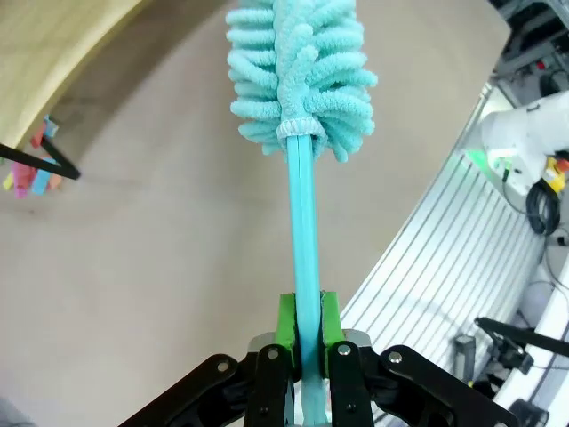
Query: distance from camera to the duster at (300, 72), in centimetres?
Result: 11.0
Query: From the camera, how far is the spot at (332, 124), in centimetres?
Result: 12.7
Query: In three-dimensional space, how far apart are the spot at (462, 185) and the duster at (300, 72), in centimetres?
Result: 65.3
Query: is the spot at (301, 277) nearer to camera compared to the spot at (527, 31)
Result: Yes.
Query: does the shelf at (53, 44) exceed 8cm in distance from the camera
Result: Yes.
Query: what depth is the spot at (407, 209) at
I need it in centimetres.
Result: 45.0
